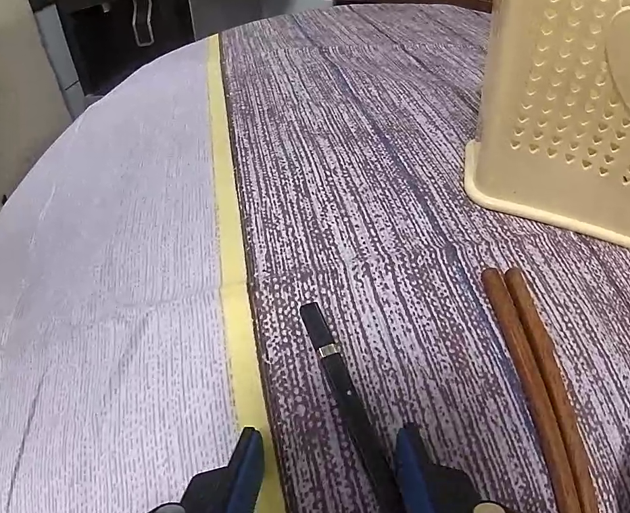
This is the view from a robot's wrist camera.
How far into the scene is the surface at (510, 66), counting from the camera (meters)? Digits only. 0.139
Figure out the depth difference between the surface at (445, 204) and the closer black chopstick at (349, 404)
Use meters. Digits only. 0.066
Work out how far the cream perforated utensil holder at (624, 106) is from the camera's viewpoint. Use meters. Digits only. 0.127
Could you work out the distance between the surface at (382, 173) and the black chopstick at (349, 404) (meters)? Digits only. 0.125
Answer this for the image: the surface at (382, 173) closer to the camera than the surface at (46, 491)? No.
